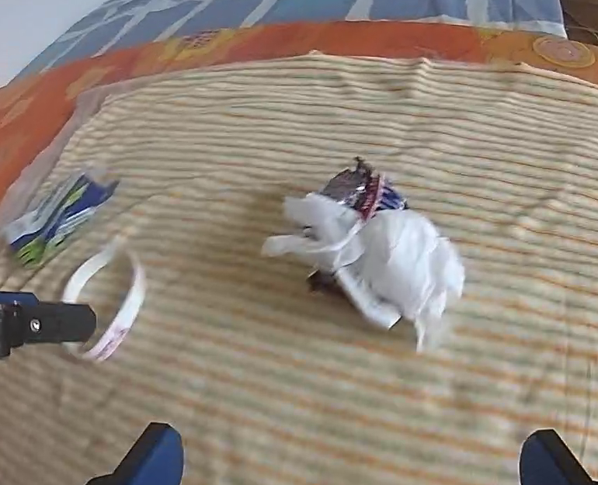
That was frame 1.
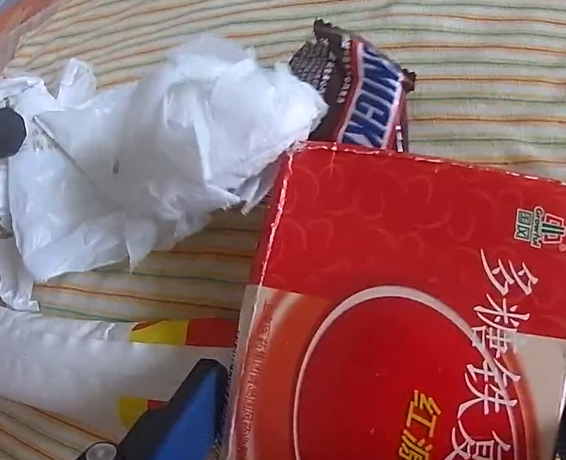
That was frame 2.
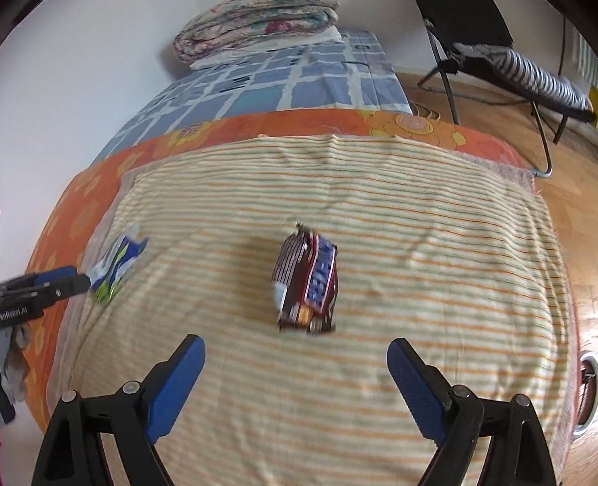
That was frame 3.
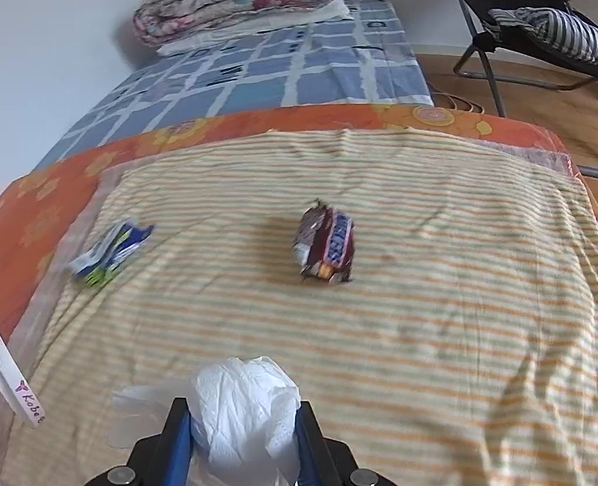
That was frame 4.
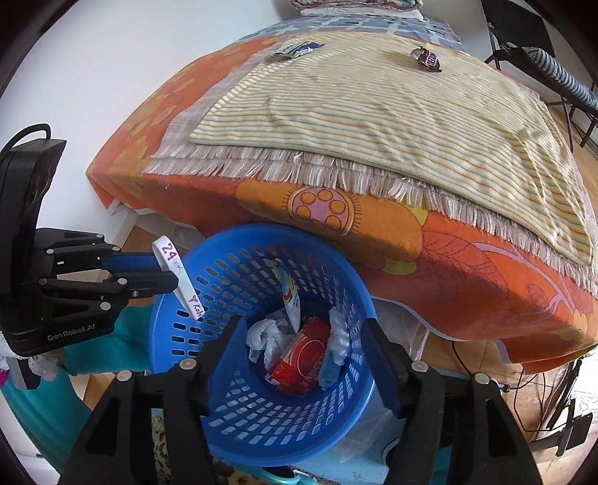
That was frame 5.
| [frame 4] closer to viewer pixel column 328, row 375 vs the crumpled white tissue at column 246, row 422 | The crumpled white tissue at column 246, row 422 |
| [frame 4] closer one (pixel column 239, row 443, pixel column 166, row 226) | Pixel column 239, row 443 |
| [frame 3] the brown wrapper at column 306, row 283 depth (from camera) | 0.177 m |
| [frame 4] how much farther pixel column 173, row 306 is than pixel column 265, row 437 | 0.207 m |
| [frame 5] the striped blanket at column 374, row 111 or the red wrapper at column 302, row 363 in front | The striped blanket |
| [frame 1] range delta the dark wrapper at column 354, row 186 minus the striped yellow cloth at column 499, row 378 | 0.051 m |
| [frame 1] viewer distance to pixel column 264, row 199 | 0.296 m |
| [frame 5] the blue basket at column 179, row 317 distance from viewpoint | 0.263 m |
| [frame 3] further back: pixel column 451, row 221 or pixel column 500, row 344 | Pixel column 451, row 221 |
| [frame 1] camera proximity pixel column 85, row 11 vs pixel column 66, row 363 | Pixel column 66, row 363 |
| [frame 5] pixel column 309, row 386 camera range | 0.370 m |
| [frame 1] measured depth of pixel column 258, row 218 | 0.288 m |
